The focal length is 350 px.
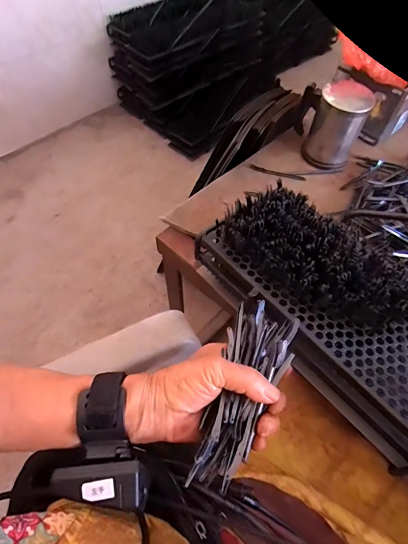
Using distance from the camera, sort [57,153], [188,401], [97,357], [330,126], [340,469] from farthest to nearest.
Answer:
[57,153] → [330,126] → [340,469] → [97,357] → [188,401]

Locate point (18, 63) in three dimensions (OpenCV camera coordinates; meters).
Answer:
(-0.627, -0.703, 1.169)

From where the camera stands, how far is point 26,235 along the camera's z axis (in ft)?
3.83

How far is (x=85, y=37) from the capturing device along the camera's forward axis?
1262 millimetres

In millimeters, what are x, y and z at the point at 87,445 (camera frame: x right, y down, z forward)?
(-89, 133, 265)

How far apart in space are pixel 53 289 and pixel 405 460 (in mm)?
976

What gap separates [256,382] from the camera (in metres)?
0.26

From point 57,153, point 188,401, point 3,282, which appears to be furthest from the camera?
point 57,153

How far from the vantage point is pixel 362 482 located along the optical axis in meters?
0.38

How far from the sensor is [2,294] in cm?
103.6

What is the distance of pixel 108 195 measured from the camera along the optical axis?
4.175ft

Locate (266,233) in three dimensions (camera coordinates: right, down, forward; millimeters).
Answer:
(67, -41, 369)

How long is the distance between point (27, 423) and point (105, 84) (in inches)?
60.43

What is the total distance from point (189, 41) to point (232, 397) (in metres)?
1.29

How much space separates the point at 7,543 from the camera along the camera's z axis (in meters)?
0.22

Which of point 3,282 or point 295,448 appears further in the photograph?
point 3,282

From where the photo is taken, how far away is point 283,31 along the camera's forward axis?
150.5 centimetres

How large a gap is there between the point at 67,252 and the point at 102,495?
3.258 feet

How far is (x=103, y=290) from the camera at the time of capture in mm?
1071

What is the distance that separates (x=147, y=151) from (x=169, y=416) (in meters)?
1.28

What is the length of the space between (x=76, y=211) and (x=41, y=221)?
0.12 metres

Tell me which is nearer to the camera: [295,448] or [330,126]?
[295,448]

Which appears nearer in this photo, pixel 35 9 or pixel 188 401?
pixel 188 401
